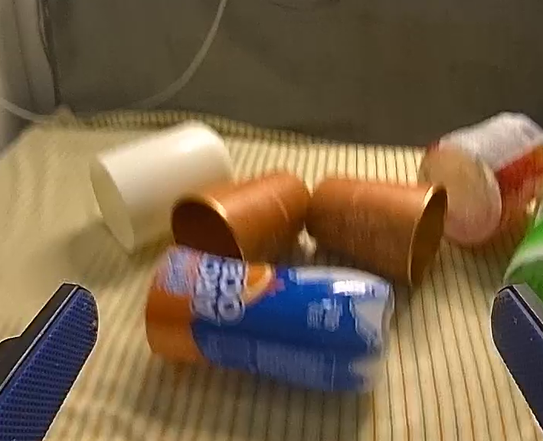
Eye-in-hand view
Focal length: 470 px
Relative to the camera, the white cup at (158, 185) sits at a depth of 32.0 centimetres.
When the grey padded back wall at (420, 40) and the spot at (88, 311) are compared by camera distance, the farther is the grey padded back wall at (420, 40).
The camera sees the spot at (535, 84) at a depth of 45.3 centimetres.
